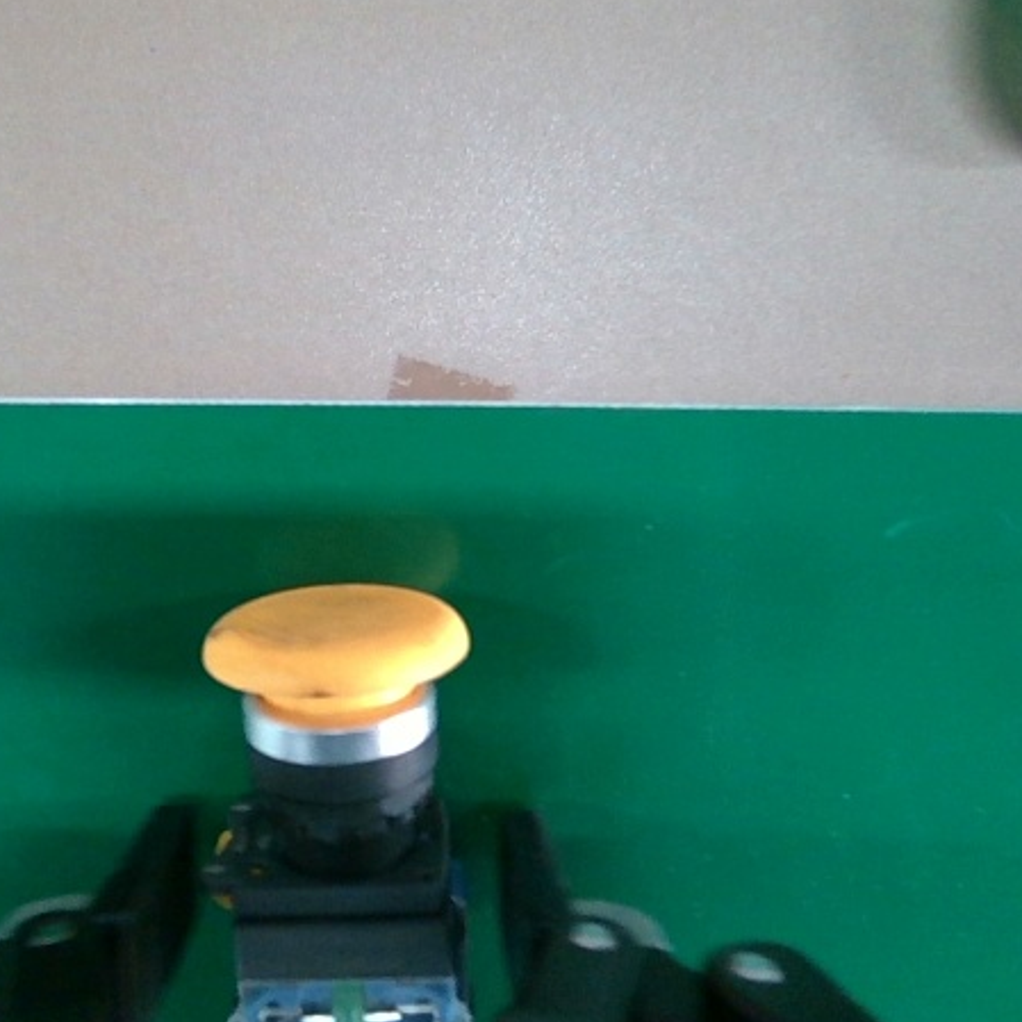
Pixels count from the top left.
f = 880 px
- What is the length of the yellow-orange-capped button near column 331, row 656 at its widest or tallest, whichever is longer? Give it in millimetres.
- about 38 millimetres
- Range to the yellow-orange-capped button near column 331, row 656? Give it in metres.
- about 0.123 metres
